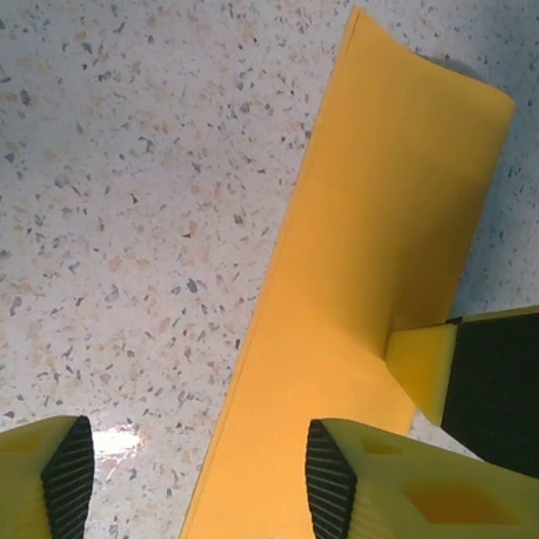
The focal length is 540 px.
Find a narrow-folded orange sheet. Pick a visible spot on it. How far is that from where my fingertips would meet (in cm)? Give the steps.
Where the fingertips would meet: pixel (198, 443), depth ≈ 9.3 cm
Narrow-folded orange sheet: pixel (386, 204), depth ≈ 21.2 cm
Ahead = object depth - fingertip depth = 21.2 - 9.3 = 11.9 cm
Right of the fingertips ≈ 7.6 cm
Down from the fingertips ≈ -5.1 cm
Total distance = √(ahead² + right² + down²) = √(11.9² + 7.6² + (-5.1)²) = 15.0 cm
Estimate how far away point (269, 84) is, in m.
0.17
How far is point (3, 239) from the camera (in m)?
0.13
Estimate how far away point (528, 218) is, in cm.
28.6
